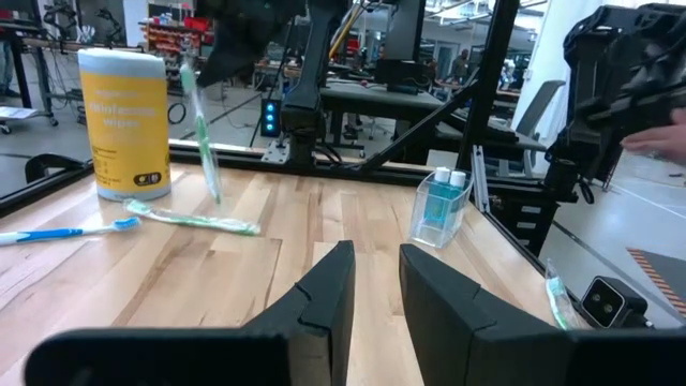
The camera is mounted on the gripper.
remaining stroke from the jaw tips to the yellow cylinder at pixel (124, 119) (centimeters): 34.0
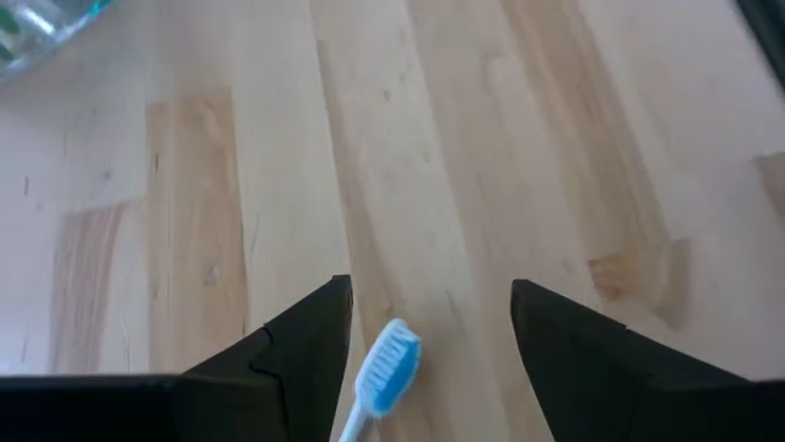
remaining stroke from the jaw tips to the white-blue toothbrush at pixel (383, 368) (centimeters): 1.6
